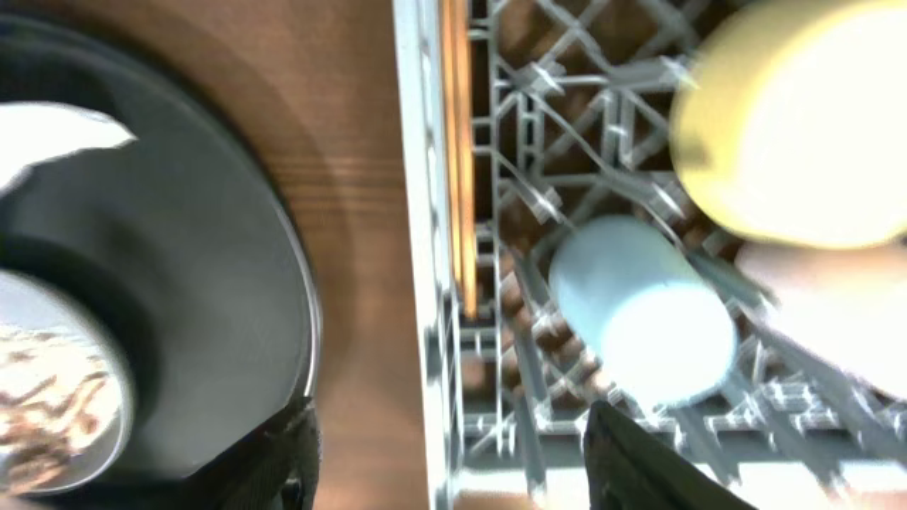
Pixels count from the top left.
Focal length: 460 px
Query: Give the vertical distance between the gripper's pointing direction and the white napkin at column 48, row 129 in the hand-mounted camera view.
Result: 2.6 centimeters up
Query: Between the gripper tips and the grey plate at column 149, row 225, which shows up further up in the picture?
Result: The grey plate at column 149, row 225
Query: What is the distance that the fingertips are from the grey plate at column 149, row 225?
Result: ~29.5 centimeters
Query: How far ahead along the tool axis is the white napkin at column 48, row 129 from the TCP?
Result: ~20.5 centimeters
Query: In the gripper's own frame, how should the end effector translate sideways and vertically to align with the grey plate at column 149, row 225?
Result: 20.2 centimeters left, 3.9 centimeters down
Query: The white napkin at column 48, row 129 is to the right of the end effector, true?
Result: No
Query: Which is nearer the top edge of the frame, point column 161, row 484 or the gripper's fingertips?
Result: The gripper's fingertips
